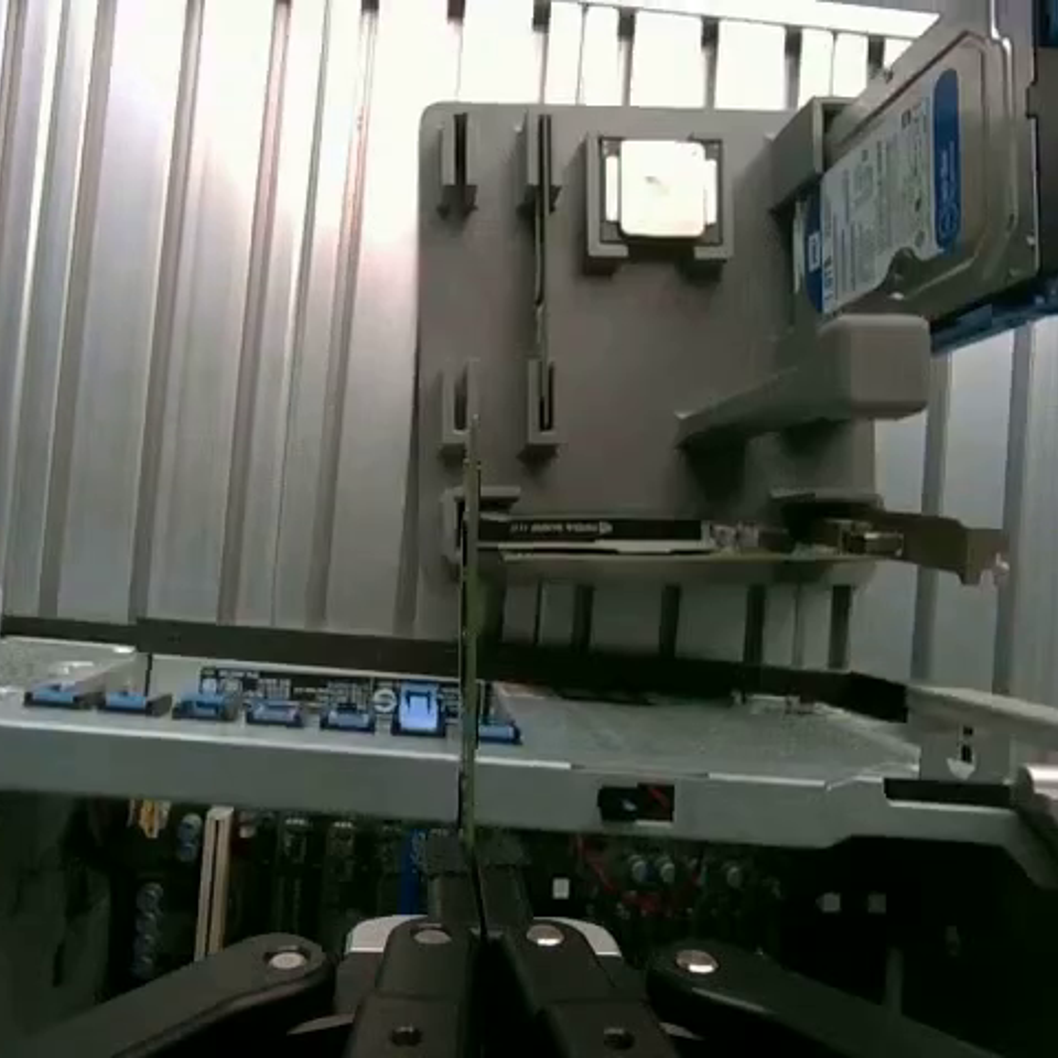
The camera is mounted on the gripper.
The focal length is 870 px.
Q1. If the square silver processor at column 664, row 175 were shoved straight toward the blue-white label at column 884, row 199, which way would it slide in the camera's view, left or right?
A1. Right

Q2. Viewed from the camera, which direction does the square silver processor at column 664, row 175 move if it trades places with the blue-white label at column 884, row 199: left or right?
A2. Right

